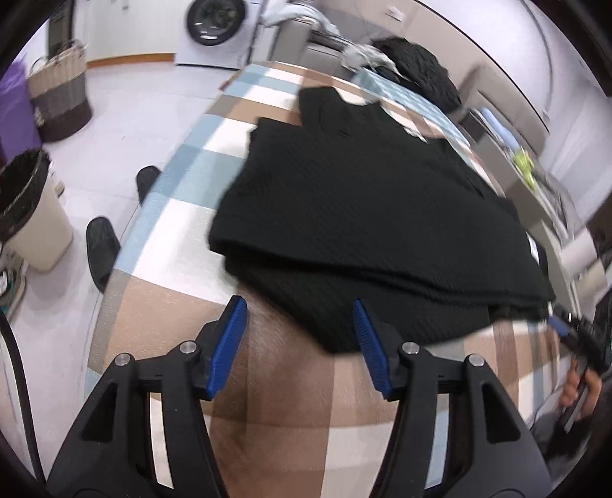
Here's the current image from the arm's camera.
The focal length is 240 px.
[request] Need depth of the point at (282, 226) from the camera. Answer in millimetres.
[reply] 150 mm, roughly.
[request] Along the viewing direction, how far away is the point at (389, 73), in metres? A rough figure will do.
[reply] Looks like 1.23 m.
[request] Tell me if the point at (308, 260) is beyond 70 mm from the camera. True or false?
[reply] true
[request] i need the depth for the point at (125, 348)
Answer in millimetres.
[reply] It's about 100 mm away.
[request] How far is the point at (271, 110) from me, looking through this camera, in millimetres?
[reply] The camera is 288 mm from the point at (271, 110).
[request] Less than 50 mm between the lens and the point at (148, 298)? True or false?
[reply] false
